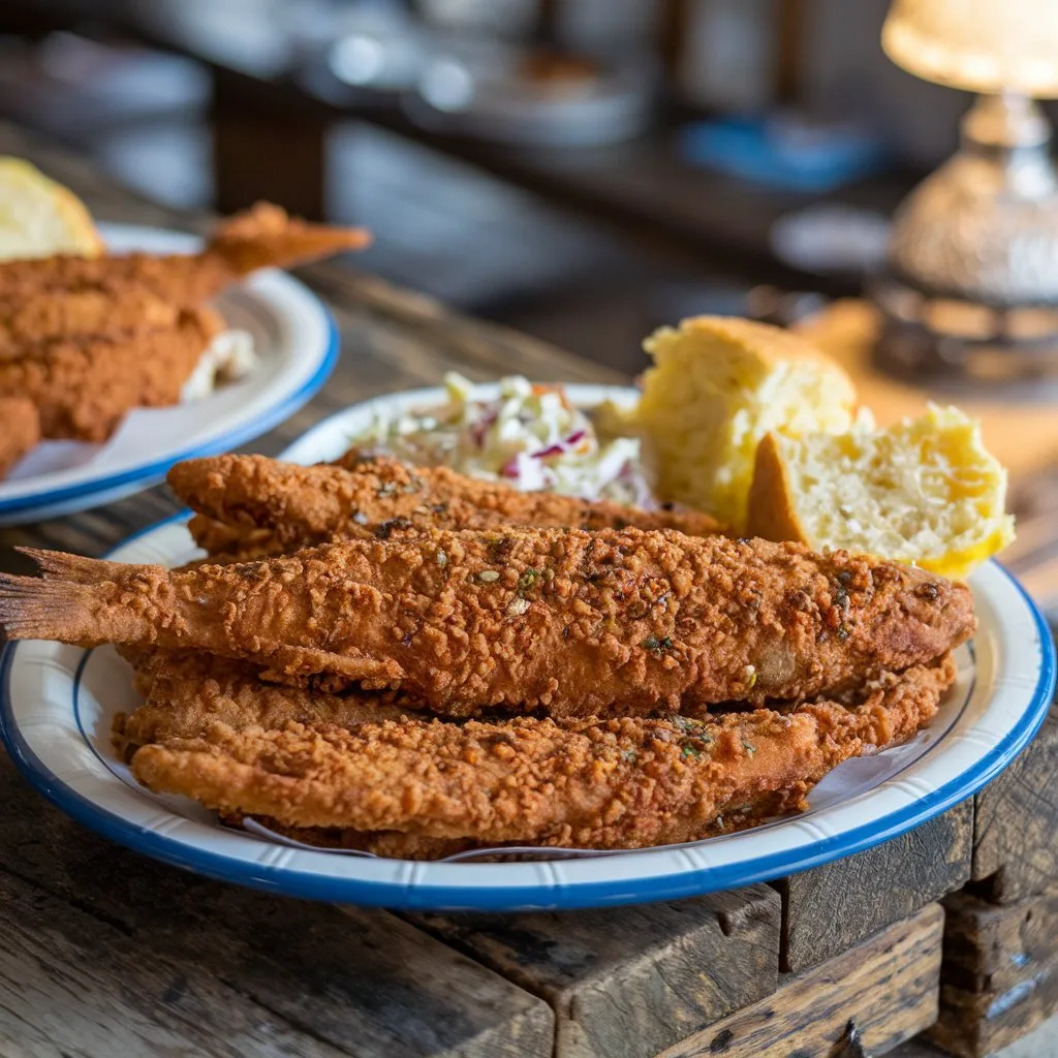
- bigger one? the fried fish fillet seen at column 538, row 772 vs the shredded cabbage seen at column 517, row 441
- The fried fish fillet.
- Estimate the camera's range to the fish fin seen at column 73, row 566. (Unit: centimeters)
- 59.8cm.
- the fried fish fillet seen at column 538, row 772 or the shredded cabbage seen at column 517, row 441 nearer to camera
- The fried fish fillet.
